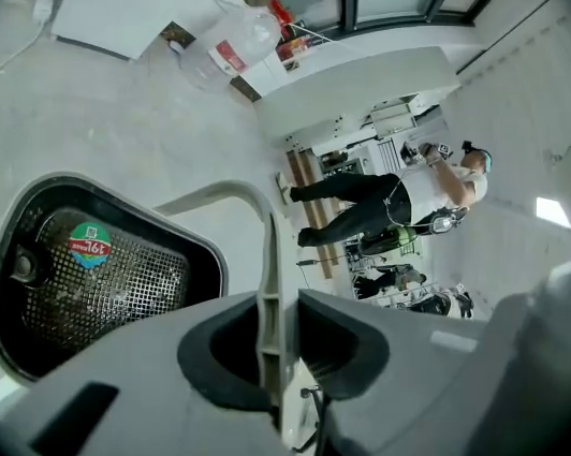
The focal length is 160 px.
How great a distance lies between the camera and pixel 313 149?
2.13 m

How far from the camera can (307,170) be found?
88.02 inches

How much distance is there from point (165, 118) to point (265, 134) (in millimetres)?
1016

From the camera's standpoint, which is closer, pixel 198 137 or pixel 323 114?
pixel 198 137

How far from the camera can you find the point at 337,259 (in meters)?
2.59

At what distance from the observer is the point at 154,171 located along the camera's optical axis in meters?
0.36

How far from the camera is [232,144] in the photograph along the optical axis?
0.78 metres

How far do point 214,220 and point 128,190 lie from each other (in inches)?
11.82

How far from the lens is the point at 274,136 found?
1.27 metres

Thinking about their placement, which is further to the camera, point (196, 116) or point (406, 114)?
point (406, 114)

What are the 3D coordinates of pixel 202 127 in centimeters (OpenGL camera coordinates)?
(-36.1, 43.3, -57.3)

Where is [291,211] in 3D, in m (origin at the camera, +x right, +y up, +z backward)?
(0.055, 0.147, -1.479)

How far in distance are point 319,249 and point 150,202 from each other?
6.648 feet

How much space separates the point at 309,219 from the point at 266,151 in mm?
1104

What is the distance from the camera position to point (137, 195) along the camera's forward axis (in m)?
0.31

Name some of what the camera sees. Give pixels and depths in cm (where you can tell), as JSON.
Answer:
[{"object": "thin white handle", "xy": [271, 252]}, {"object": "person", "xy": [397, 192]}, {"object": "water jug", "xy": [244, 35]}, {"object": "container", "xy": [217, 263], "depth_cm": 25.6}]

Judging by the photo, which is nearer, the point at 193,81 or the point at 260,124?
the point at 193,81

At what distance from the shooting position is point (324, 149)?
228.5cm
